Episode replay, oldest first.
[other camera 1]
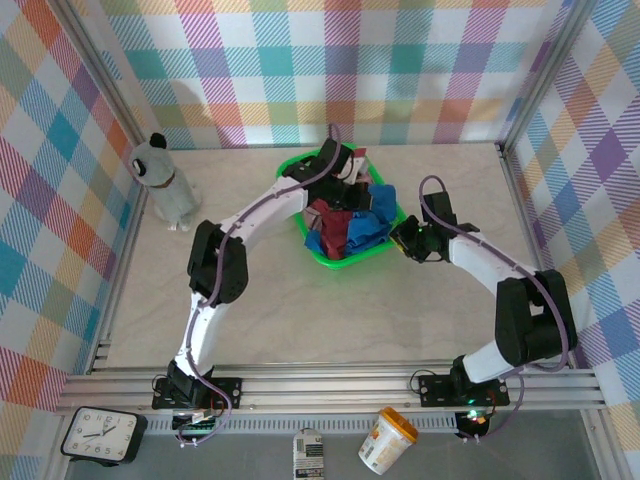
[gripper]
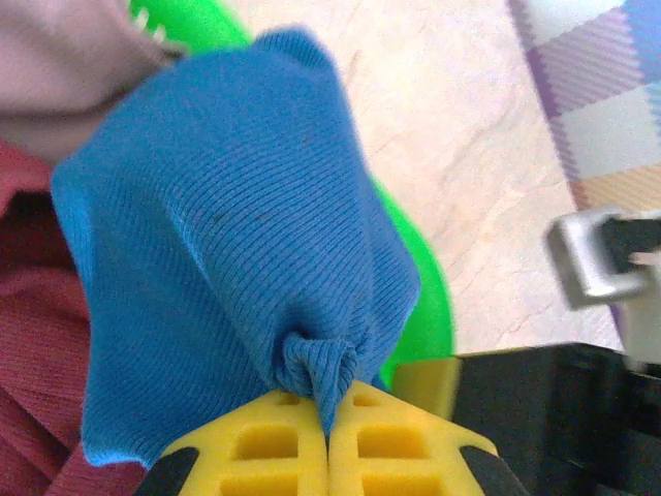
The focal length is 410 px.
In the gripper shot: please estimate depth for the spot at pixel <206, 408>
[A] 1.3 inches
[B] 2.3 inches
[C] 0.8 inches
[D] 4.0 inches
D
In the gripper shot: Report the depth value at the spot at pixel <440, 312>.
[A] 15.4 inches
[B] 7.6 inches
B
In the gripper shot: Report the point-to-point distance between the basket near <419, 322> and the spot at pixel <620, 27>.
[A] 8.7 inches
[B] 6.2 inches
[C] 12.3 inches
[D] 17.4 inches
D
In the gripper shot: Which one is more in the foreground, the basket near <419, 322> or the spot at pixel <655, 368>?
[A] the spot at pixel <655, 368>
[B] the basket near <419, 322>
A
